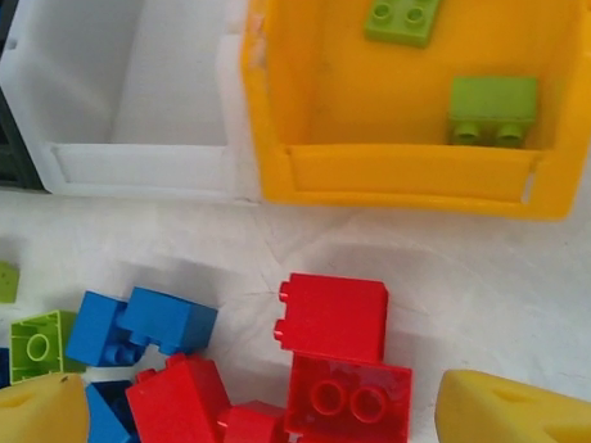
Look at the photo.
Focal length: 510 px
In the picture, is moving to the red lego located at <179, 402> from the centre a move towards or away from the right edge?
Away from
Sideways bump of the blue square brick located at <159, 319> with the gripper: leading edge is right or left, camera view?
Left
